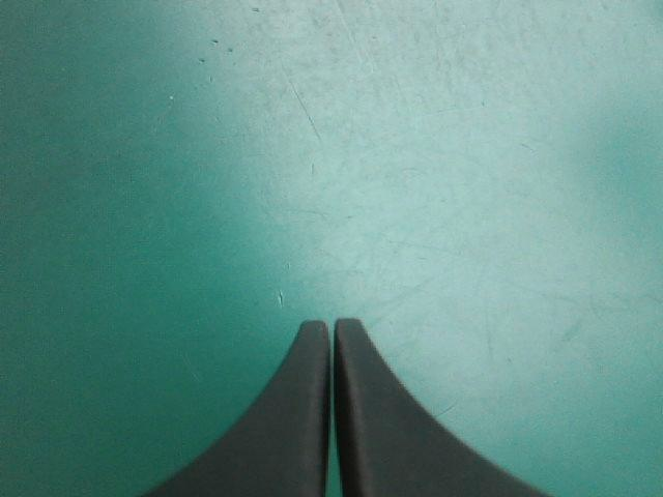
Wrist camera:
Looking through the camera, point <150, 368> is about 9.3 inches away.
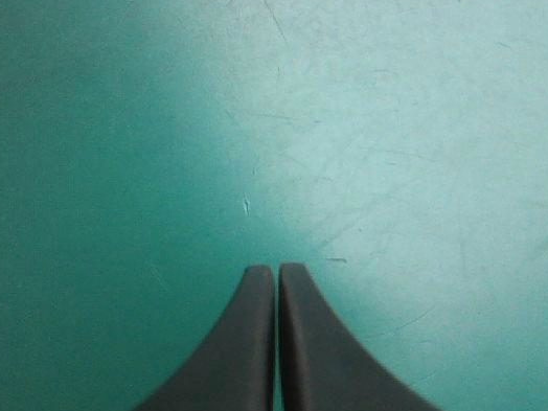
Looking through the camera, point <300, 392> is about 2.9 inches away.
